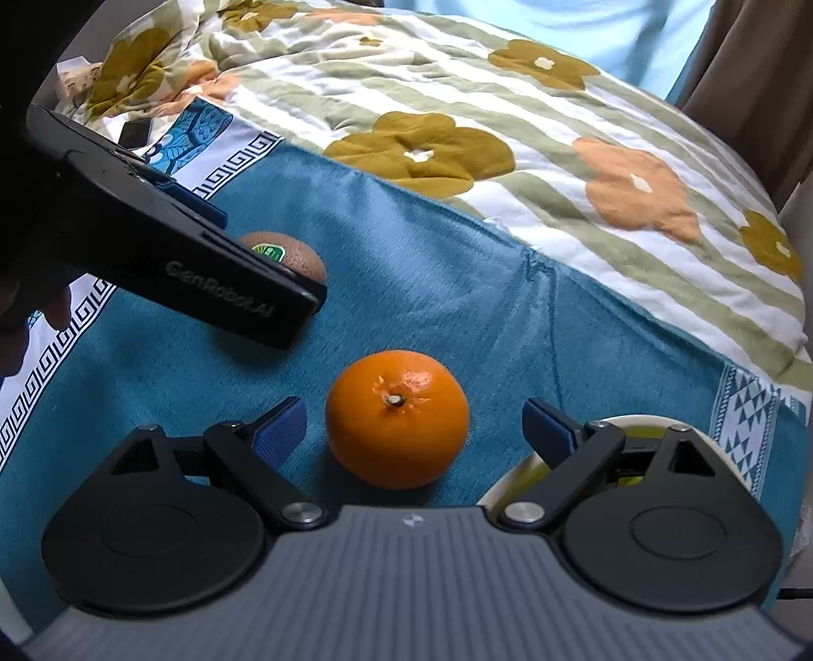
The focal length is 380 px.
Operator: is the orange over 0.03 metres wide
(Y/N)
Robot: Y.
Operator: Looking at this photo, is the orange or the dark phone farther from where the picture was taken? Answer in a sentence.
Robot: Comparing the dark phone and the orange, the more distant object is the dark phone.
Operator: How far do you reckon the orange at (397,418) is from the dark phone at (135,133)? Answer in a sentence.
Robot: The orange and the dark phone sit about 0.905 metres from each other.
